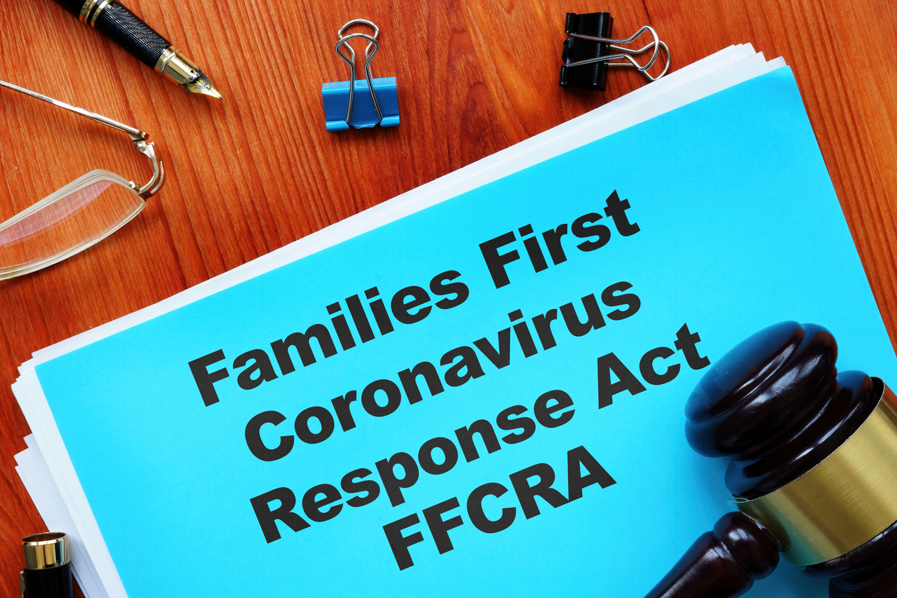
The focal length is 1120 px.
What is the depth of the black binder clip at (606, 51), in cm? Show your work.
Endpoints: (562, 52), (670, 52)
Real size ≈ 2.8 cm
Size in pixels = 670 - 562 = 108 px
Distance from the camera = focal length · real size / size in pixels = 1120 · 2.8 / 108 = 29.0 cm
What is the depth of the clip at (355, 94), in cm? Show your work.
Endpoints: (361, 19), (361, 128)
Real size ≈ 2.8 cm
Size in pixels = 128 - 19 = 109 px
Distance from the camera = focal length · real size / size in pixels = 1120 · 2.8 / 109 = 28.8 cm
